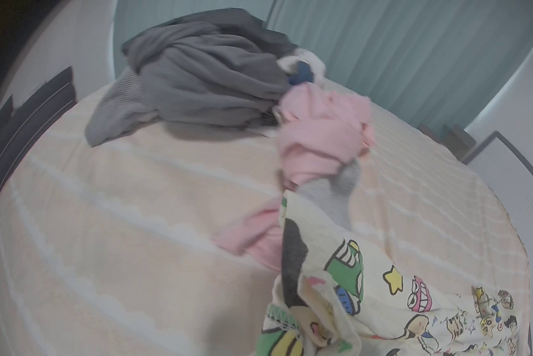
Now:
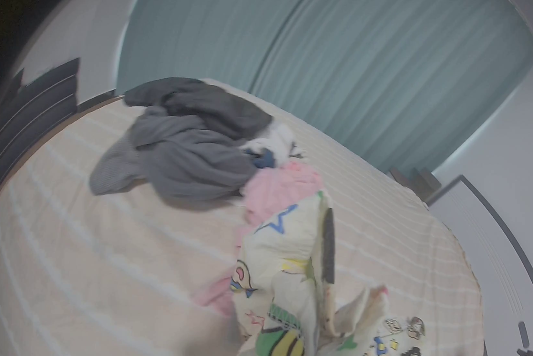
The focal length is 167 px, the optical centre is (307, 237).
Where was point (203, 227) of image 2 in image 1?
[228, 156]
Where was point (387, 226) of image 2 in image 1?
[435, 176]
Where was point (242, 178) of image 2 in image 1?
[275, 88]
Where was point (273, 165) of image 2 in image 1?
[312, 80]
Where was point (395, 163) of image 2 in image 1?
[425, 119]
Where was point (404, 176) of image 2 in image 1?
[435, 134]
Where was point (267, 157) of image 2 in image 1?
[303, 71]
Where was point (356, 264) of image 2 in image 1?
[419, 208]
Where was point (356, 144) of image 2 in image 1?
[381, 100]
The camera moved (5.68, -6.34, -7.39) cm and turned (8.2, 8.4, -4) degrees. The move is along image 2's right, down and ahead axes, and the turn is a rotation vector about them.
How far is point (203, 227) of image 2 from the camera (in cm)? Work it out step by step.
In image 1: (228, 156)
Lens distortion: too large to triangulate
Estimated depth ≈ 25.1 cm
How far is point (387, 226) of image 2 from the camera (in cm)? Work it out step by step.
In image 1: (435, 176)
Lens distortion: too large to triangulate
Estimated depth ≈ 62.3 cm
